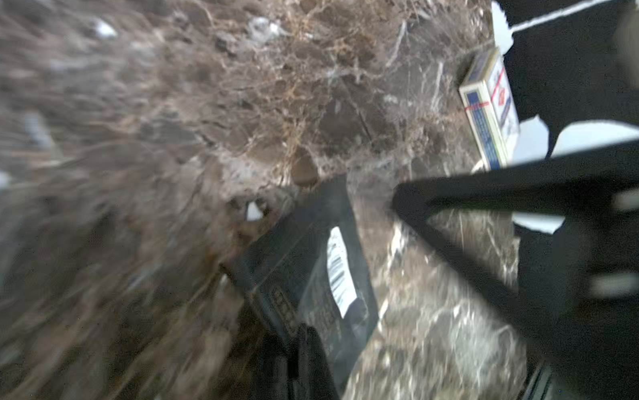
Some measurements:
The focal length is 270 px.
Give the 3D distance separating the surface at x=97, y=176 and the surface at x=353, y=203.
About 10.6 cm
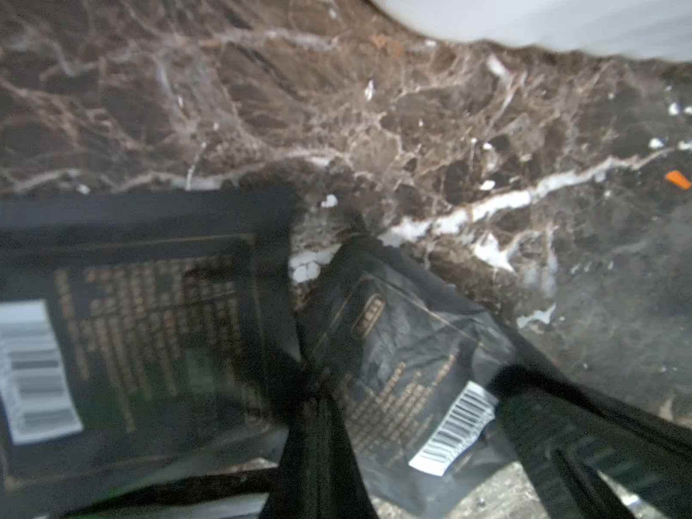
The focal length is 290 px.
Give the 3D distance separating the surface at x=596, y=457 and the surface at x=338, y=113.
About 10.1 cm
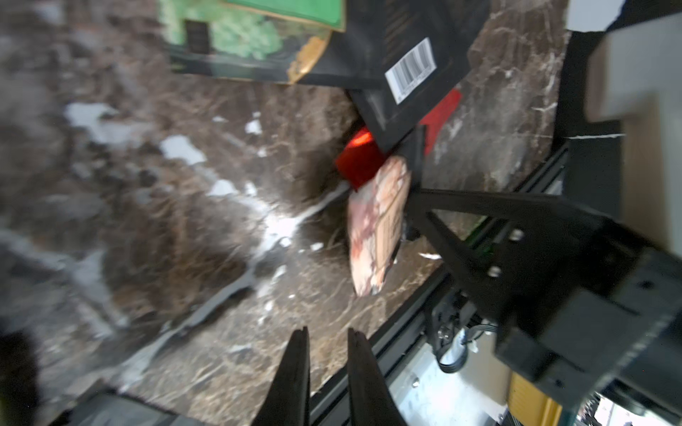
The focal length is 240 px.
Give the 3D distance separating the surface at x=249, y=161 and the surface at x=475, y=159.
About 20.8 cm
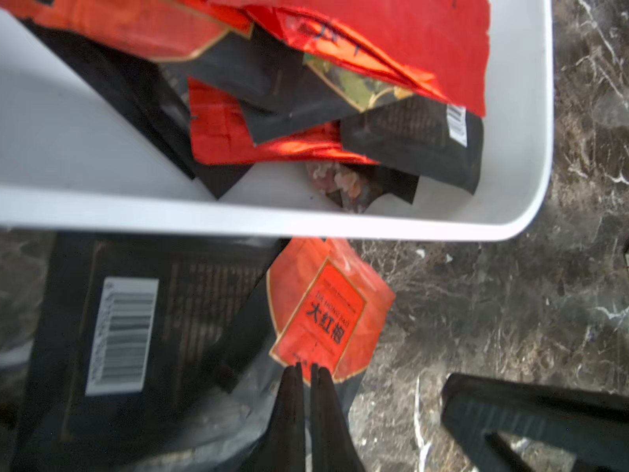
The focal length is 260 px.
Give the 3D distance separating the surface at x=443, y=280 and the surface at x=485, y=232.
About 9.5 cm
